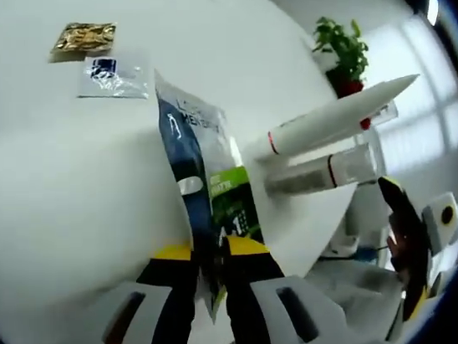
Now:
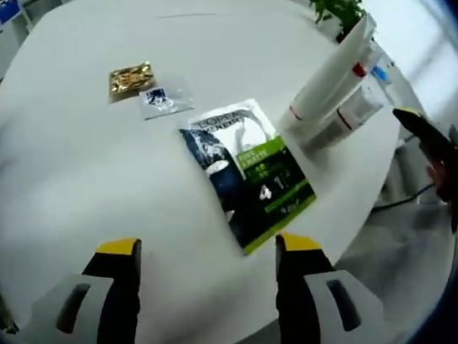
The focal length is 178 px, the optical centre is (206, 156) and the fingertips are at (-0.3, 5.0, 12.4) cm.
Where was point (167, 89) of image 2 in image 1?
[121, 62]
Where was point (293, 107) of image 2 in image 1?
[273, 135]
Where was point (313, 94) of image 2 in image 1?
[307, 131]
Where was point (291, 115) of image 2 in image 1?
[267, 143]
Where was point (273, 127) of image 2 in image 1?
[238, 151]
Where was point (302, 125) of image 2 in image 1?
[276, 160]
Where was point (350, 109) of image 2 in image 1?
[344, 164]
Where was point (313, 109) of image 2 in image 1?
[298, 146]
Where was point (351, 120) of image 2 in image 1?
[339, 176]
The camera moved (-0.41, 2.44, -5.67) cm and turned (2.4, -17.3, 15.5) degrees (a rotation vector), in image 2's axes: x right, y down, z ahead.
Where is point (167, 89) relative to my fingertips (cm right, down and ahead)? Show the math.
Same point in image 1: (121, 62)
Lens distortion: too large to triangulate
Estimated depth: about 22.2 cm
Right of the camera: about -5.3 cm
Down from the camera: about -8.9 cm
Offset = (right, down, depth) - fingertips = (-5.3, -8.9, 22.2) - (-0.3, 5.0, 12.4) = (-5.0, -13.9, 9.8) cm
Would the fingertips close on that exact spot? no
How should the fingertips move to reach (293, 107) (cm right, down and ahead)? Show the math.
Same point in image 1: (273, 135)
Lens distortion: too large to triangulate
Estimated depth: about 19.9 cm
Right of the camera: about 11.0 cm
Down from the camera: about -6.1 cm
Offset = (right, down, depth) - fingertips = (11.0, -6.1, 19.9) - (-0.3, 5.0, 12.4) = (11.3, -11.1, 7.5) cm
Would the fingertips close on that exact spot? no
